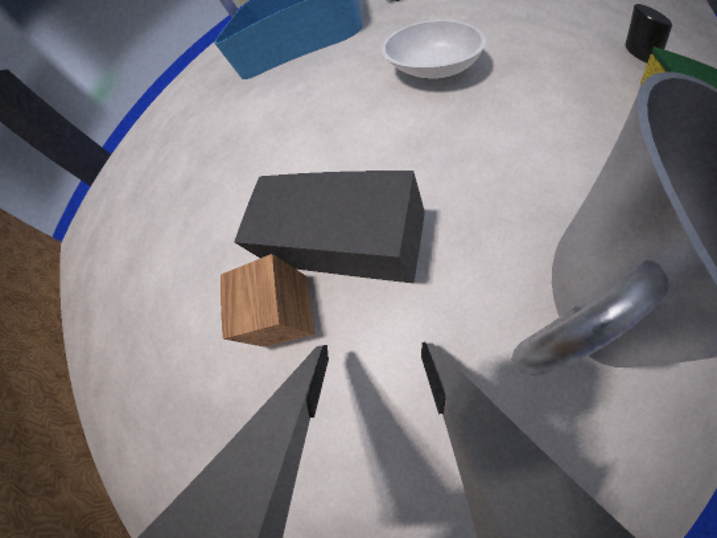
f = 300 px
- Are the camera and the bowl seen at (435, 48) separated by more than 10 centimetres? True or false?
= True
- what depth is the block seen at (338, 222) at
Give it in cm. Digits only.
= 12.2
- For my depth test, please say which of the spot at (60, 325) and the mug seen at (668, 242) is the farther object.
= spot at (60, 325)
